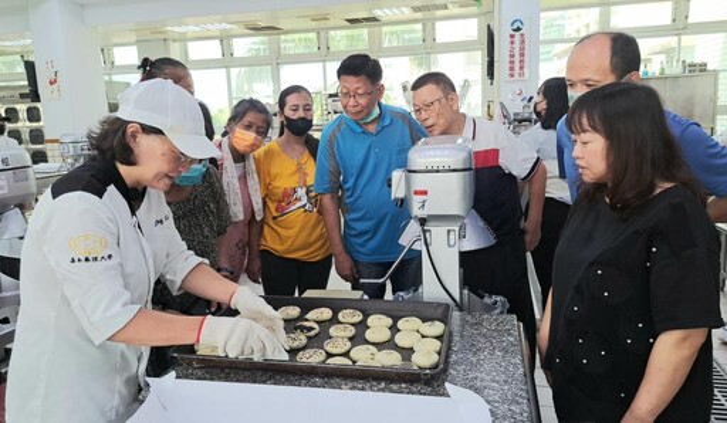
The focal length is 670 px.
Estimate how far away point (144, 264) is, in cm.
154.7
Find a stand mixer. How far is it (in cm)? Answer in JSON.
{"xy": [438, 213], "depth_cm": 176.0}
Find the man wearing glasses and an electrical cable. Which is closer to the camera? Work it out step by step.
Man wearing glasses: pixel (492, 195), depth ~ 235.8 cm
Electrical cable: pixel (433, 264), depth ~ 180.3 cm
Comparison: 180.3 < 235.8
Answer: electrical cable
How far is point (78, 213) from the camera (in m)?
1.392
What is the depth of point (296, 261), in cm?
278.5
